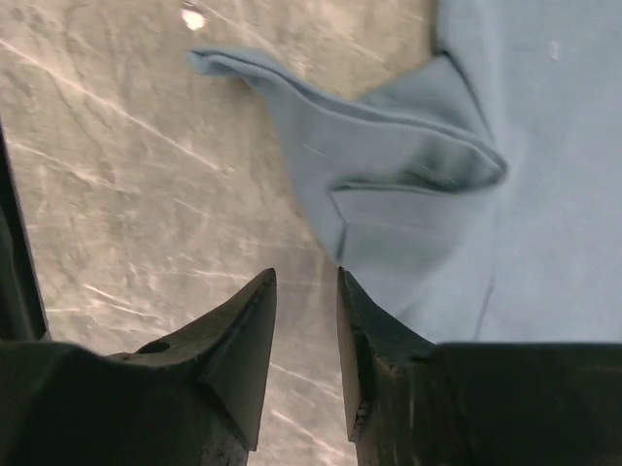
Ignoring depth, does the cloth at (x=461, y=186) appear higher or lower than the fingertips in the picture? Higher.
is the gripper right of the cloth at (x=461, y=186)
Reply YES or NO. NO.
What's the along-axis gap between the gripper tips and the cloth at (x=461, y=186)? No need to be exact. Roughly 4 centimeters.
